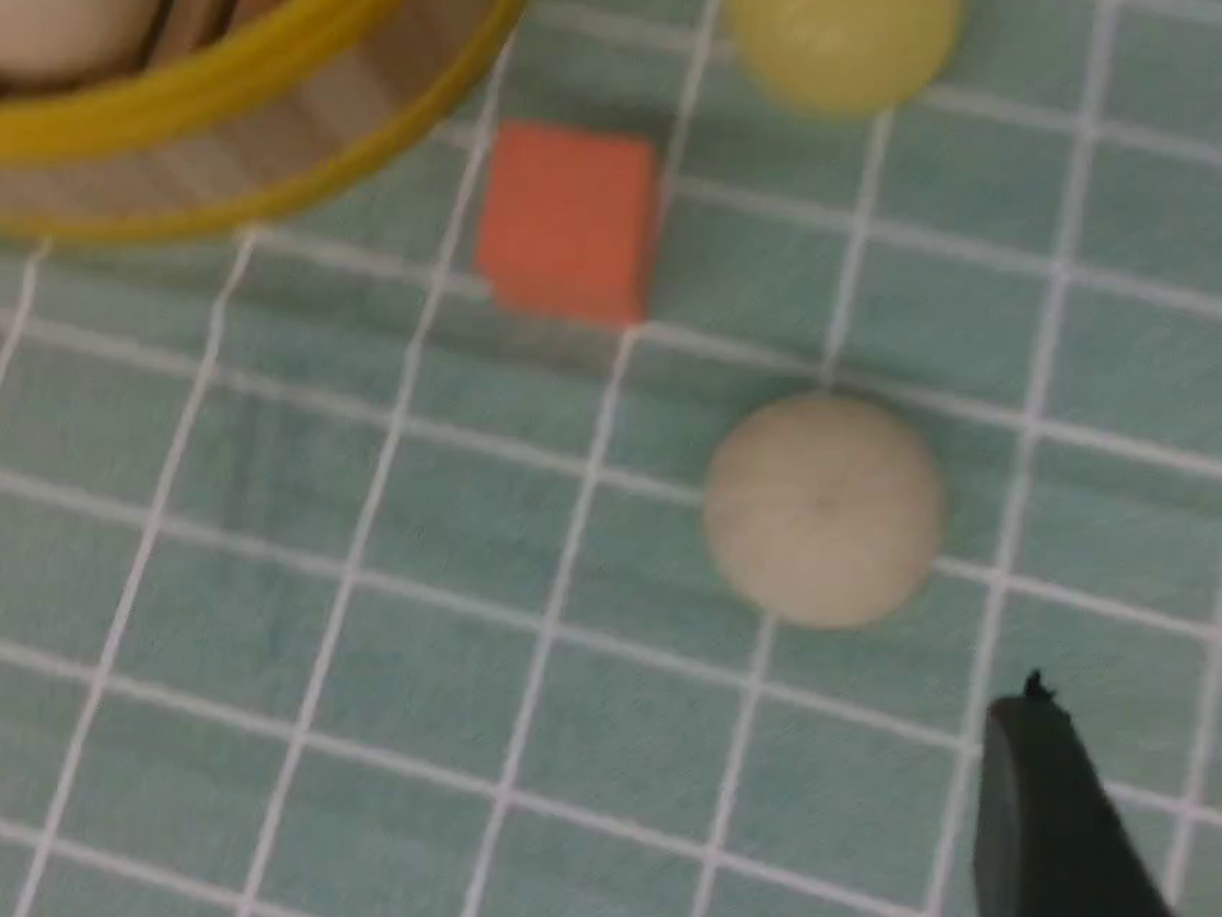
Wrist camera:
If I want to set a napkin beside the orange cube at (571, 193) on the side away from the yellow bun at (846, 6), which side of the orange cube at (571, 193) is that in the image, right or left? left
If the yellow bun stays put and the orange cube at (571, 193) is nudged sideways toward it, is the orange cube at (571, 193) nudged left or right? right
To get the basket at (270, 95) more centred, should the arm rotate the camera a bit right? no
Suppose a sheet of paper hides the photo's left half. Would most of the basket at (270, 95) be hidden? yes
